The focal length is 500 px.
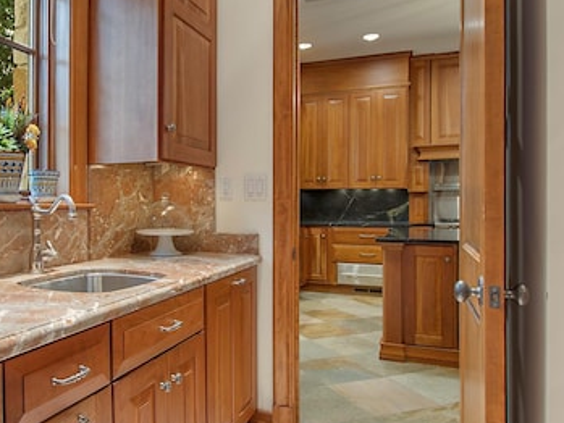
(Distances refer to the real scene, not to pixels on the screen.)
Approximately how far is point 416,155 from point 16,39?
16.1 ft

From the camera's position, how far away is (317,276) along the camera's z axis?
6.25 metres

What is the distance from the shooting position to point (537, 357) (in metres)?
1.55

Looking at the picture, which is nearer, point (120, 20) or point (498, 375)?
point (498, 375)

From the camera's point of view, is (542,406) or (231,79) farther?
(231,79)

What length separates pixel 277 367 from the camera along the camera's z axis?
8.15 feet

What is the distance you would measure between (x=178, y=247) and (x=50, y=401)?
1565mm

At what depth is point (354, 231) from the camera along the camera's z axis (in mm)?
6148

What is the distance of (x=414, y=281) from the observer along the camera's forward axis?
3668mm

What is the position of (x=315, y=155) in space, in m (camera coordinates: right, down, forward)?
(0.38, -0.69, 6.27)

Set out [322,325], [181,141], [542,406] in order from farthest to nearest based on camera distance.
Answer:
[322,325] > [181,141] > [542,406]

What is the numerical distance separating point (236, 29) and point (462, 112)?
1161 millimetres

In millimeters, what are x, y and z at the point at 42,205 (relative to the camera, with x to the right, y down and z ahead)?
(-907, -20, 1770)

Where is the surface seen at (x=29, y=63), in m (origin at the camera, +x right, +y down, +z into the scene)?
(-1.08, -0.63, 1.97)

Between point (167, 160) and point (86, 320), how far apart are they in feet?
3.49

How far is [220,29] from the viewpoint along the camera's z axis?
253 centimetres

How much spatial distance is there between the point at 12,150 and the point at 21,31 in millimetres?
626

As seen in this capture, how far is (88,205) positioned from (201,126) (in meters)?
0.67

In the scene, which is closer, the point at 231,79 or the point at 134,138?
the point at 134,138

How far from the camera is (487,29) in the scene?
1.38 metres

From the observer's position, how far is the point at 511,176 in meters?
1.89

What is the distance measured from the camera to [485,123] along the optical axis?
140 cm

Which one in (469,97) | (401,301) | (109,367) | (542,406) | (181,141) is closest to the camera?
(109,367)
